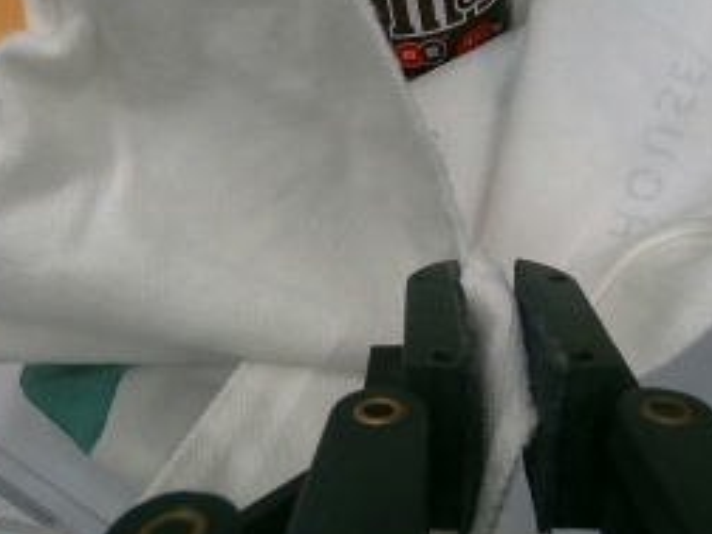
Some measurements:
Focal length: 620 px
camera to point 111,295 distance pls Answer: About 10.8 centimeters from the camera.
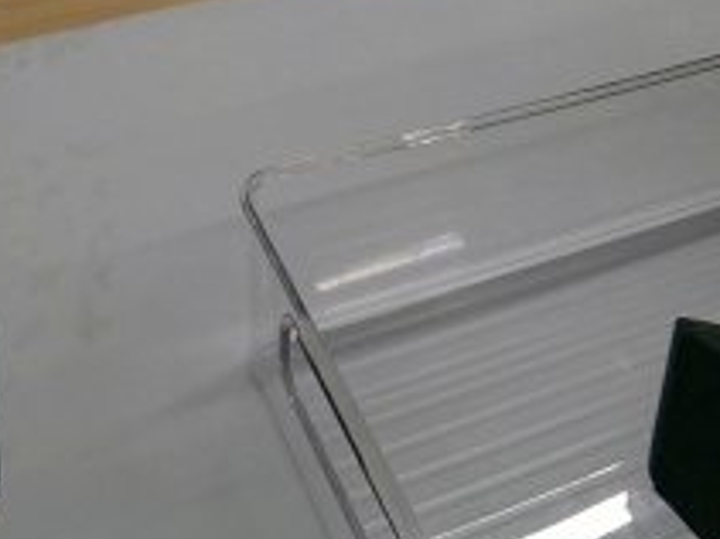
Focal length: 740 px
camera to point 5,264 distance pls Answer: About 25.8 centimeters from the camera.
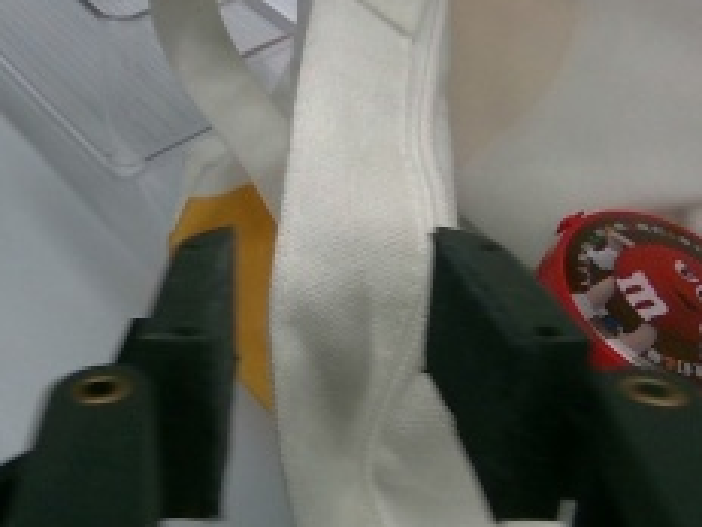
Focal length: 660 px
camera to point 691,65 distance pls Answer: About 23.3 centimeters from the camera.
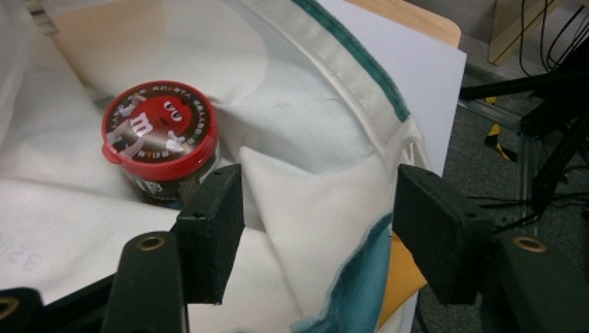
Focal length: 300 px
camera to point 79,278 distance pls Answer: About 16.9 centimeters from the camera.
